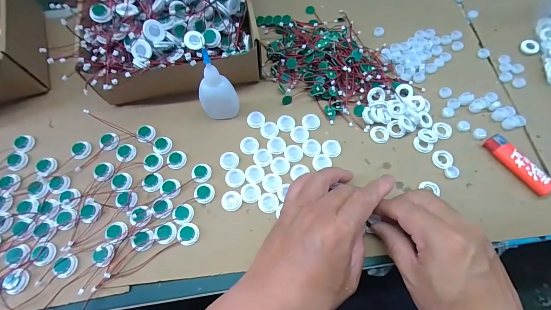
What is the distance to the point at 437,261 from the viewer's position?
21.9 centimetres

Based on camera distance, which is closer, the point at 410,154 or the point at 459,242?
the point at 459,242

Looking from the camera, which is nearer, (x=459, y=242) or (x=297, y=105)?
(x=459, y=242)

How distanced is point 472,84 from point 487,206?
0.558 feet

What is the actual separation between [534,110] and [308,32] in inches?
12.30

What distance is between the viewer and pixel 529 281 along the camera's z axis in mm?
924

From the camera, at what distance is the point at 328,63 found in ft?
1.217

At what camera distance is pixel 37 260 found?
0.943ft

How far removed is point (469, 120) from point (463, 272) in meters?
0.222

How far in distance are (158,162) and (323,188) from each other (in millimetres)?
196

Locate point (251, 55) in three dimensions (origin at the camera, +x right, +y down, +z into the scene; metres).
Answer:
(-0.029, -0.120, 0.335)

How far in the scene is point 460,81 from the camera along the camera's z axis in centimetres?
37.9

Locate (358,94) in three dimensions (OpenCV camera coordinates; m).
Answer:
(0.110, -0.080, 0.367)

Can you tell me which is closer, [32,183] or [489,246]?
[489,246]

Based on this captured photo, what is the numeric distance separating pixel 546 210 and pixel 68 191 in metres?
0.539

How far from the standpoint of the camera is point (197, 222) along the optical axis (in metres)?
0.307

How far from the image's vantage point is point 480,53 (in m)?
0.396

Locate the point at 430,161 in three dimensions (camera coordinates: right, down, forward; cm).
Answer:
(18.9, 0.8, 33.7)

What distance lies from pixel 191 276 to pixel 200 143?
15.3cm

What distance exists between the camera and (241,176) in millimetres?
328

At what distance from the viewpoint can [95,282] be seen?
0.906ft
